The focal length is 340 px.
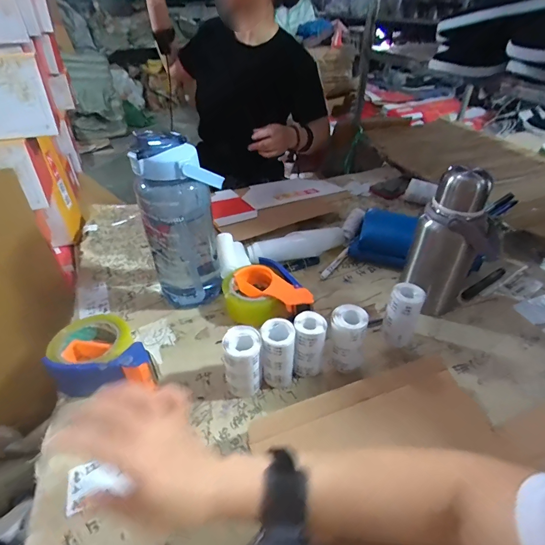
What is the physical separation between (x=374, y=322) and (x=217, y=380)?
0.909 feet

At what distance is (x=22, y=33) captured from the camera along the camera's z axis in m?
0.826

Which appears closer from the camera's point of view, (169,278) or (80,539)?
(80,539)

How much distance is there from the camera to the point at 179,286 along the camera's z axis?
60.3 centimetres

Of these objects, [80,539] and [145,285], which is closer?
[80,539]

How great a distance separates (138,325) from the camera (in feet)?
1.933

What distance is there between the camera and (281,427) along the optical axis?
1.326ft

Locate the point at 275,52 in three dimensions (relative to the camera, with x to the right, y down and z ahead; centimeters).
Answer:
(0.9, -77.8, 121.8)

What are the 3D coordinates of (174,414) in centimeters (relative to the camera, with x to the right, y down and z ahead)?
(-8.8, 12.7, 30.8)

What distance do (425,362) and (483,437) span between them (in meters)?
0.113

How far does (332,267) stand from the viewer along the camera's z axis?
2.320ft

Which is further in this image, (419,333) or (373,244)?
(373,244)

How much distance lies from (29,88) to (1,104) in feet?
0.151

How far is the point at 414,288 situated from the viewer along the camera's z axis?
51.5 centimetres

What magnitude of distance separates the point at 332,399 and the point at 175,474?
218 mm

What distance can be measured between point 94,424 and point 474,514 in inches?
12.05

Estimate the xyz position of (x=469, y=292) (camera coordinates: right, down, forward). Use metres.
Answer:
(0.386, 0.039, 0.673)

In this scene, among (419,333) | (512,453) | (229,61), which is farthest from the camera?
(229,61)

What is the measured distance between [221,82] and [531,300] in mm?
1161

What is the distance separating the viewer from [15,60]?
1.625ft

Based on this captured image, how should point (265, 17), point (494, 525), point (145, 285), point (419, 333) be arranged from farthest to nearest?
point (265, 17)
point (145, 285)
point (419, 333)
point (494, 525)

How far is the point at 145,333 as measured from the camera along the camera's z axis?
0.573 metres

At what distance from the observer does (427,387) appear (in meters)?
0.459
